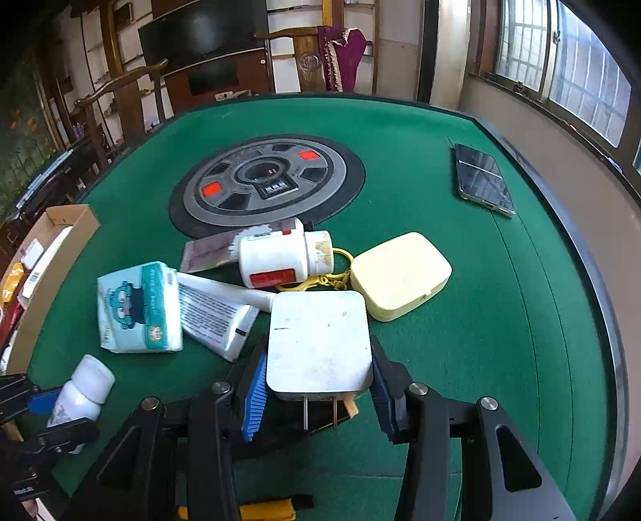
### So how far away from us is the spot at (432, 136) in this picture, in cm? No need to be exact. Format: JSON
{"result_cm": 34}

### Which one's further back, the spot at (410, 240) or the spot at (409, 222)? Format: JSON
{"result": "spot at (409, 222)"}

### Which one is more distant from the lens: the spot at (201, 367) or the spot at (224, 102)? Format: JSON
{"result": "spot at (224, 102)"}

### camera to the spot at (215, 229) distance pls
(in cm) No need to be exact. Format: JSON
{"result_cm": 21}

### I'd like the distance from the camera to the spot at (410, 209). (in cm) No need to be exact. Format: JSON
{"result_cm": 22}

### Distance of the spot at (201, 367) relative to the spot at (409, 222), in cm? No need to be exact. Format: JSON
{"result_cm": 20}

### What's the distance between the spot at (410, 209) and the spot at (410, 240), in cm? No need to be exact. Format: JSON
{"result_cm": 7}

